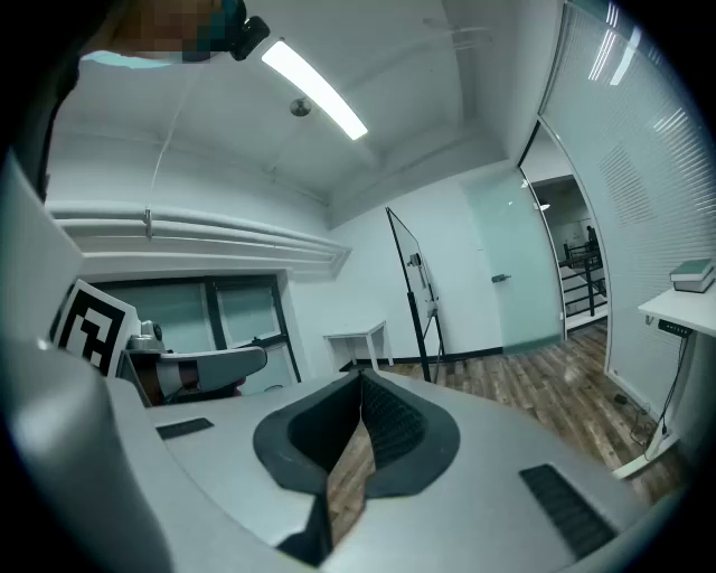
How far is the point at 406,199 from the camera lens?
2.331 meters

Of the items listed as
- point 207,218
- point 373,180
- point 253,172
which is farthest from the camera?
point 373,180

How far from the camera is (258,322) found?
2010 millimetres

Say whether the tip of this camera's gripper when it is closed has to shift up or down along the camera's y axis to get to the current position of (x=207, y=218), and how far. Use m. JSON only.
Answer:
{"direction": "up", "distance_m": 0.609}

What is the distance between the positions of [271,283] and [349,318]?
1.469 meters

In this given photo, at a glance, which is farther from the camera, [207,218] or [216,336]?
[216,336]

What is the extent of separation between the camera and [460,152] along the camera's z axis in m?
1.883

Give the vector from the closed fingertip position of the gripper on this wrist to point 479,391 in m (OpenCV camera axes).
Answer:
(1.213, 1.004, 1.223)

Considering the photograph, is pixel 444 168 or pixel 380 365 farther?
pixel 380 365

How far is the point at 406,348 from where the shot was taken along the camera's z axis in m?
2.496

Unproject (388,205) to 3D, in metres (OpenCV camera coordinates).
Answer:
(0.455, -1.278, 2.486)

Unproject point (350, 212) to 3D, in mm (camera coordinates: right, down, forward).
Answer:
(-165, -1349, 2908)

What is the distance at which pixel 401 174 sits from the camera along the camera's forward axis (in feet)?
7.837

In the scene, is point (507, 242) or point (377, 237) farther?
point (377, 237)

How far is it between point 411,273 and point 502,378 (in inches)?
62.84

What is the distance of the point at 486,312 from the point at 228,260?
3.171 m

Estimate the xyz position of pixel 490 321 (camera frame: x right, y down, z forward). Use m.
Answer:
(1.698, 0.459, 1.850)

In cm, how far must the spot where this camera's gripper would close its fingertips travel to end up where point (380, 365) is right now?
290.2

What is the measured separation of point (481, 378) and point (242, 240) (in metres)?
2.991

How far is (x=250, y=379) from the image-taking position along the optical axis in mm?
1687

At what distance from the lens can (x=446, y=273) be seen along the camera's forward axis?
6.973ft

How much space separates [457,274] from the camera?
6.738 feet

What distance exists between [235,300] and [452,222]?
2.972 meters

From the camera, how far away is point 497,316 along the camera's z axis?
1799mm

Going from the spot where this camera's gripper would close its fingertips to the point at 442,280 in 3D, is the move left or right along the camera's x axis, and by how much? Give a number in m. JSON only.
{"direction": "right", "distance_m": 1.131}

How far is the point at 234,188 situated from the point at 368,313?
2.681 meters

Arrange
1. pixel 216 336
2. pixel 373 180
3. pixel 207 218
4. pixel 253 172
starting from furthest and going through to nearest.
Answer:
pixel 373 180
pixel 253 172
pixel 216 336
pixel 207 218
